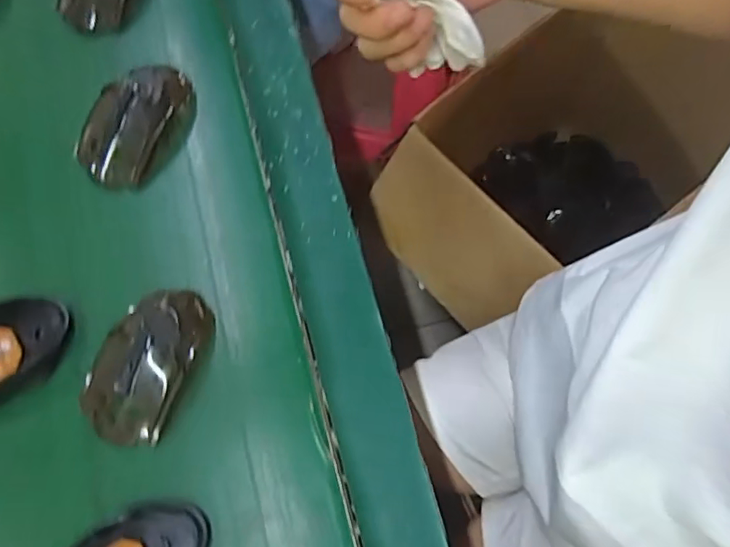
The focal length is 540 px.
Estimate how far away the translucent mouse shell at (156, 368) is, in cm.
34.9
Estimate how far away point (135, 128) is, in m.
0.397
